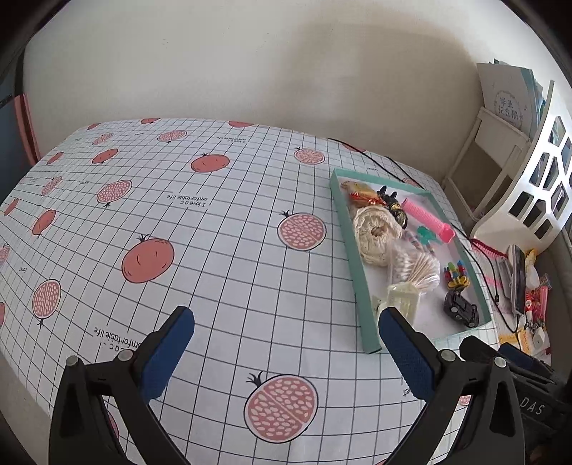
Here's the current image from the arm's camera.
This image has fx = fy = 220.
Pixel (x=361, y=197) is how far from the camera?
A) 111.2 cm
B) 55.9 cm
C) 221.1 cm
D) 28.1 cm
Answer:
D
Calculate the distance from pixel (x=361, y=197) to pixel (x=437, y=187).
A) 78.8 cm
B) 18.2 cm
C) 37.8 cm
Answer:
C
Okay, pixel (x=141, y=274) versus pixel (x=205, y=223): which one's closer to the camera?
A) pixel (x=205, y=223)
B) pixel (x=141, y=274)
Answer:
B
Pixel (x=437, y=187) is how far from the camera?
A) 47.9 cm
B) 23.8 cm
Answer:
A
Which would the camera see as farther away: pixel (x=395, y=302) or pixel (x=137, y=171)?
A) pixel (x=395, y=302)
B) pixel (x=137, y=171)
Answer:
B
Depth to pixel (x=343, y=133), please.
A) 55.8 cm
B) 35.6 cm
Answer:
A
